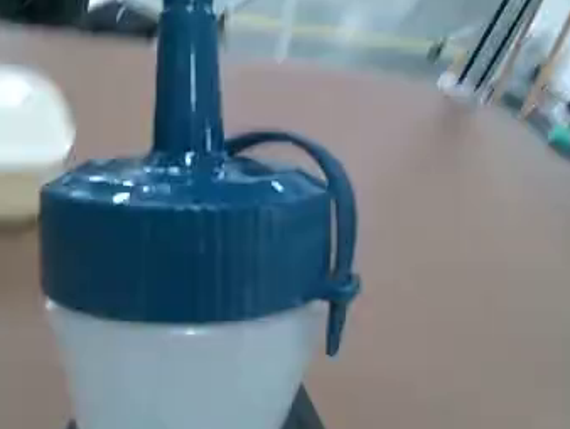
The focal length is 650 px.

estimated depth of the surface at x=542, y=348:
56 cm
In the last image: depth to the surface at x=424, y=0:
334 cm
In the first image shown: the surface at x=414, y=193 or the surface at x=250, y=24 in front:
the surface at x=414, y=193
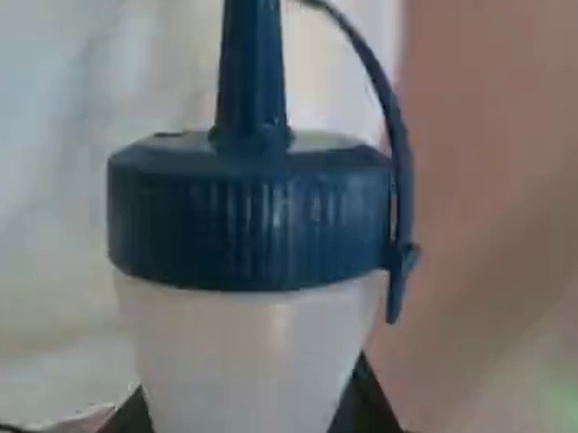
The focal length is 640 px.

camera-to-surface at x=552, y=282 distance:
33 cm
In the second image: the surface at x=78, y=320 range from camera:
19 cm
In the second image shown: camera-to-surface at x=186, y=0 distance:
15 cm
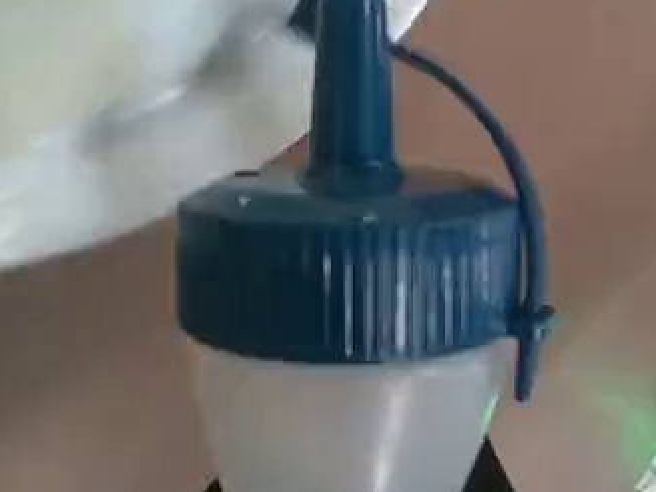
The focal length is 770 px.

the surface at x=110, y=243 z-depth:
18 cm
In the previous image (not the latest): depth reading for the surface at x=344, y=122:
18 cm
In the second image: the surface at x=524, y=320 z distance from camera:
34 cm
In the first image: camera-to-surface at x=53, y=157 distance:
42 cm
